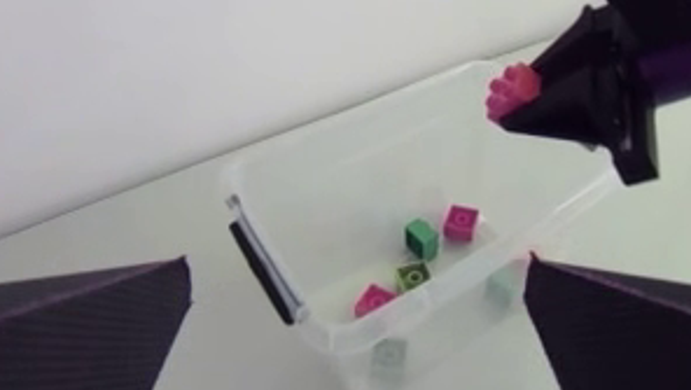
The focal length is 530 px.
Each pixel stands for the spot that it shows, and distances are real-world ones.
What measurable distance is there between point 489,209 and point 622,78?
11.94 inches

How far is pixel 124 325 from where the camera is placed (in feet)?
0.26

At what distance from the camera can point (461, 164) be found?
545 millimetres

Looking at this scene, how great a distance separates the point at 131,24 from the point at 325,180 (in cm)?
30.2

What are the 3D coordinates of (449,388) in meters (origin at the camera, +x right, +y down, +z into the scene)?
(0.091, 0.175, 0.446)

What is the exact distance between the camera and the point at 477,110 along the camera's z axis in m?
0.51

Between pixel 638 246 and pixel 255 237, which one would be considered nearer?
pixel 255 237

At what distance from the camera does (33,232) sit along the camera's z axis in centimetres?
62.1

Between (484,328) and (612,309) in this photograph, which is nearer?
(612,309)

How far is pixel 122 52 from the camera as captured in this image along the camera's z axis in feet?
1.85

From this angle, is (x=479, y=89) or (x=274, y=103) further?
(x=274, y=103)

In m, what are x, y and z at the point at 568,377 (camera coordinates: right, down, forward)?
(0.040, 0.034, 0.088)

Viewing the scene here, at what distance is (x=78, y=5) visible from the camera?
50.5cm

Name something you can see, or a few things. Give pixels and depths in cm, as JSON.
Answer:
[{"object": "box", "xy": [330, 232], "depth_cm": 50.1}]

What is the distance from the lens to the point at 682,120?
0.67m

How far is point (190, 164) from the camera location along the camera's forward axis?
0.71 m

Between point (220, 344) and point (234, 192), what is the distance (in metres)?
0.18

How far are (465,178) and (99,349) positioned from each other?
0.52 m
